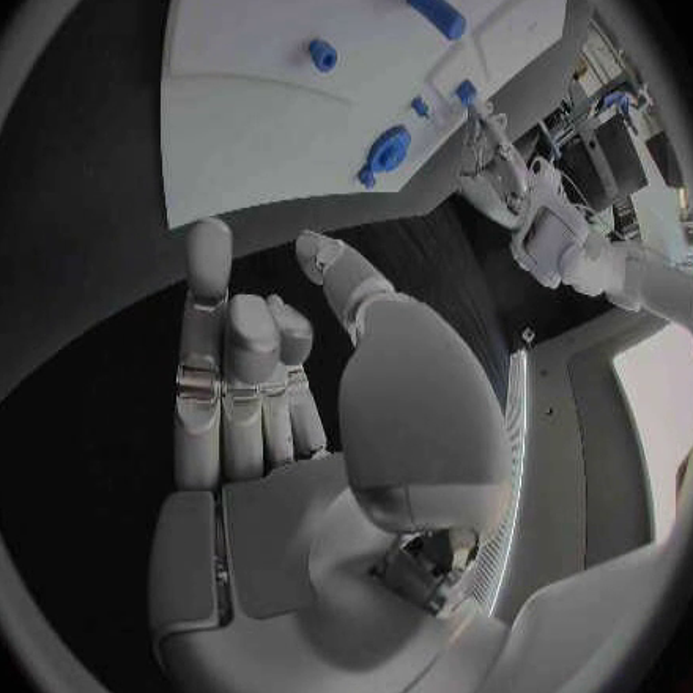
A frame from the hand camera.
Given pixel <241, 134> and pixel <352, 202>, return the one farther from the camera. pixel <352, 202>
Along the viewing direction, how far away is pixel <331, 175>? Answer in mm. 224
If I'm looking through this camera, how far away is pixel <481, 339>? Answer in mm. 1886
From the camera's point of view, which is nearer: pixel <163, 167> or pixel <172, 241>? pixel <163, 167>
